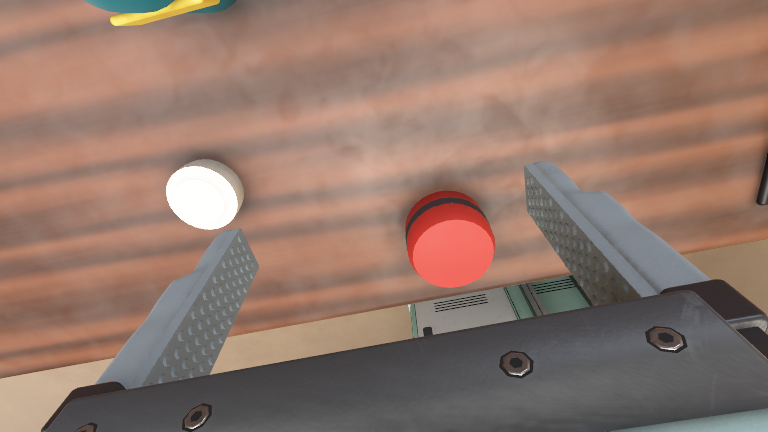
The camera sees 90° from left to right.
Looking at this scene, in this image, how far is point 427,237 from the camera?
30.7 cm

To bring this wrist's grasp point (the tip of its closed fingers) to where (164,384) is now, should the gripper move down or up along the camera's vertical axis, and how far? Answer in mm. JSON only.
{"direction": "down", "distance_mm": 29}

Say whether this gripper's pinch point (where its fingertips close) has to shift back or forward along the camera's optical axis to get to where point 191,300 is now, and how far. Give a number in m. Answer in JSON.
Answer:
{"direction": "back", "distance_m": 0.037}

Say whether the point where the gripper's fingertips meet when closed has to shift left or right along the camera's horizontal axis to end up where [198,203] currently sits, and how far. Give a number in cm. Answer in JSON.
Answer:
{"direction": "left", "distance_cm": 15.1}

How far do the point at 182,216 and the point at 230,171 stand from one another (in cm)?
5.5

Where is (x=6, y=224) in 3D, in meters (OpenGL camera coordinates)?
(-0.346, -0.008, -0.354)

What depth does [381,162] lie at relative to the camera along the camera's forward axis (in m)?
0.329

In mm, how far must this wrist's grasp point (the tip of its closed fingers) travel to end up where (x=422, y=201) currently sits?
190

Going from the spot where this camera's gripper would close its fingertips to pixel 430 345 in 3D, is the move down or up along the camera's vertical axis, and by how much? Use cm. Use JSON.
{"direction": "down", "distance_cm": 2.0}

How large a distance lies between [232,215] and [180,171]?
5.3 centimetres

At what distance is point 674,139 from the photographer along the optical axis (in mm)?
321

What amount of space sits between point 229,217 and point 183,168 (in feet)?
0.172

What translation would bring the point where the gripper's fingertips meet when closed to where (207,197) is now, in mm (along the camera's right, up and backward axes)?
(-143, 16, -162)

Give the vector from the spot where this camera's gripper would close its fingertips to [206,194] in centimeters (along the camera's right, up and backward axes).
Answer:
(-14.3, 1.9, -16.0)

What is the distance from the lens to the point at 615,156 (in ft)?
1.075

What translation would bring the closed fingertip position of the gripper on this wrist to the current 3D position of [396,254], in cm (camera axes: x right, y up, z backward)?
(1.3, -3.6, -21.9)

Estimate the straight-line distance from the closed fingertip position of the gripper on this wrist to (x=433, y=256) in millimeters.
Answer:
170

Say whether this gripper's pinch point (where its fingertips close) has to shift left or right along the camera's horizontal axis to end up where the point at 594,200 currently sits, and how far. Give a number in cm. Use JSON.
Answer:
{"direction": "right", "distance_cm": 6.0}

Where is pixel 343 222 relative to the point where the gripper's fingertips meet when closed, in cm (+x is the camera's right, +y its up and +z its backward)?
(-3.7, -0.5, -20.3)

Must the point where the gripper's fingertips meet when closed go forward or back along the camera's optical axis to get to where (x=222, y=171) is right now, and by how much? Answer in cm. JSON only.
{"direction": "forward", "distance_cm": 16.5}
